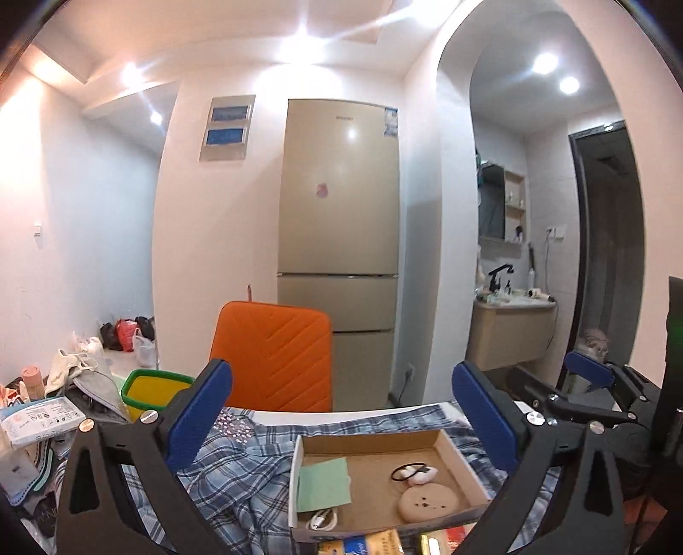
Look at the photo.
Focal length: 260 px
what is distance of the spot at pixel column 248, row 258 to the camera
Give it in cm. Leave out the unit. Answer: 154.0
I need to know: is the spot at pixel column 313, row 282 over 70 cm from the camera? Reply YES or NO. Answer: YES
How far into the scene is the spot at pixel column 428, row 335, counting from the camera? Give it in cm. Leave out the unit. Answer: 134.7
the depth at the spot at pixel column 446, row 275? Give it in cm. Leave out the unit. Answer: 126.7
